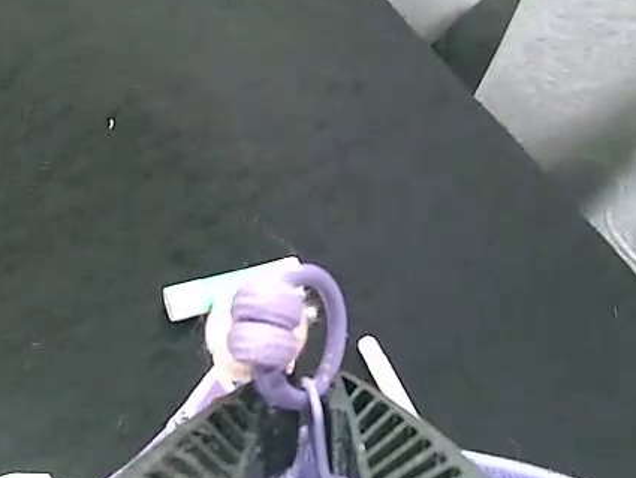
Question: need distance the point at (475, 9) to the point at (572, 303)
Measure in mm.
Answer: 302 millimeters.

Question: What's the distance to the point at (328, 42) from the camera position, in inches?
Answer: 22.0 inches.

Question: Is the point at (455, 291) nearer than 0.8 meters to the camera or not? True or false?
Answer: True.

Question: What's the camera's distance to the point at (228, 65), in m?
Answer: 0.525 meters.

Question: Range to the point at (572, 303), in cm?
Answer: 46.8 centimeters.

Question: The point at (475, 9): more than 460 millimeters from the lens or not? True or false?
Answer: True.

